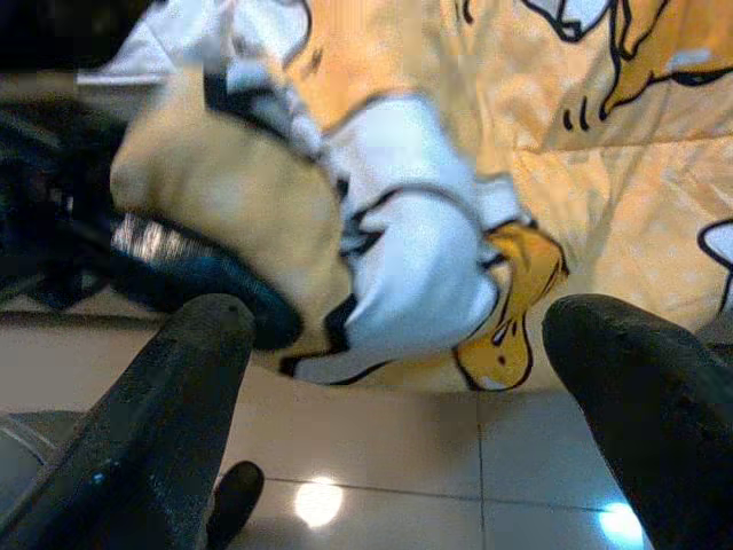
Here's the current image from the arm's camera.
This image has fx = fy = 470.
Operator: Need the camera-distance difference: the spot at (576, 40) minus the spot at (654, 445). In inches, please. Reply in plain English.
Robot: The depth of the spot at (576, 40) minus the depth of the spot at (654, 445) comes out to 11.4 in.
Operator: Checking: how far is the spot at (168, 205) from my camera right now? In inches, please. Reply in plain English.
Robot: The range from the camera to the spot at (168, 205) is 5.0 in.
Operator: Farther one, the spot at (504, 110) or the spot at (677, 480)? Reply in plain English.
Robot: Of the spot at (504, 110) and the spot at (677, 480), the one farther from the camera is the spot at (504, 110).
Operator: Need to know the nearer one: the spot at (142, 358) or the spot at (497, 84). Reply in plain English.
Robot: Of the spot at (142, 358) and the spot at (497, 84), nearest the camera position is the spot at (142, 358).
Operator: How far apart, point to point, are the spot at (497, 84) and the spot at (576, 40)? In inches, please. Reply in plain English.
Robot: The 3D distance between the spot at (497, 84) and the spot at (576, 40) comes to 2.8 in.
